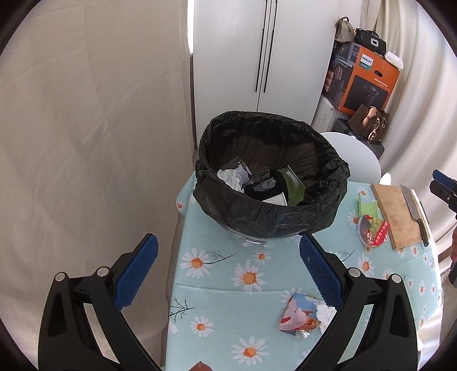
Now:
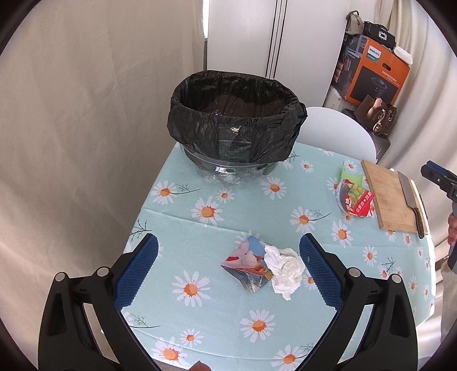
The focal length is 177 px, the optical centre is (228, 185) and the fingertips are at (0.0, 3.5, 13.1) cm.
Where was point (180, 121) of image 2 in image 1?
[219, 199]
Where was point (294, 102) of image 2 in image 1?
[336, 160]
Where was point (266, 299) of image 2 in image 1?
[315, 340]
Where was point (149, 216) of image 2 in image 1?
[187, 292]
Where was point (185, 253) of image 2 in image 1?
[237, 323]
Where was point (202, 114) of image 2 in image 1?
[261, 204]
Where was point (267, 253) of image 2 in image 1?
[319, 311]
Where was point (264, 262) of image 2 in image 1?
[314, 316]
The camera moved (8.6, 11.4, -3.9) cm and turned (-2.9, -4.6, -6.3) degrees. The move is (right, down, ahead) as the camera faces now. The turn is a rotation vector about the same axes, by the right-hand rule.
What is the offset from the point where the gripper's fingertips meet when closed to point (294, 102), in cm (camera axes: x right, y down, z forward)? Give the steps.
Match in image 1: (336, 160)
Lens distortion: too large to triangulate
Depth by eye: about 27.4 cm
Right of the camera: about 11.8 cm
Down from the camera: about -14.9 cm
Offset = (right, down, depth) - fingertips = (11.8, -14.9, 27.4) - (0.0, 3.5, 13.1) = (11.8, -18.4, 14.3) cm
Between the fingers? no
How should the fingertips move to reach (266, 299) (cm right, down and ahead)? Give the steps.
Match in image 1: (315, 340)
Lens distortion: too large to triangulate
Depth by eye: about 25.0 cm
Right of the camera: about 6.6 cm
Down from the camera: about 19.5 cm
Offset = (right, down, depth) - fingertips = (6.6, 19.5, 25.0) - (0.0, 3.5, 13.1) = (6.6, 16.0, 11.9) cm
Between the fingers? no
